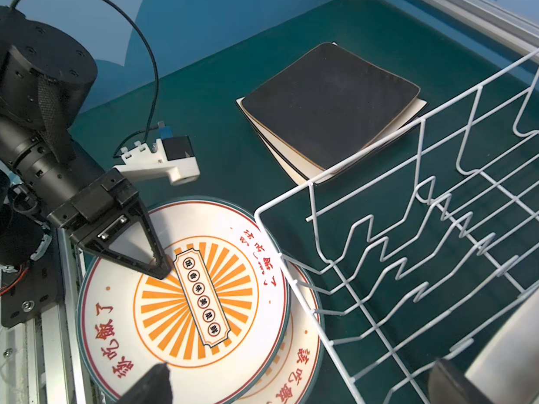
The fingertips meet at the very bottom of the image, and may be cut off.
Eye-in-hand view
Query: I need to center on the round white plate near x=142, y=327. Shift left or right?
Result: left
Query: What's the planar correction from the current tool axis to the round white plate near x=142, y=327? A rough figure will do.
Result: left: 14 cm and down: 14 cm
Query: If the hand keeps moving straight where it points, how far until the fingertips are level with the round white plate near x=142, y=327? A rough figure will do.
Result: 14 cm
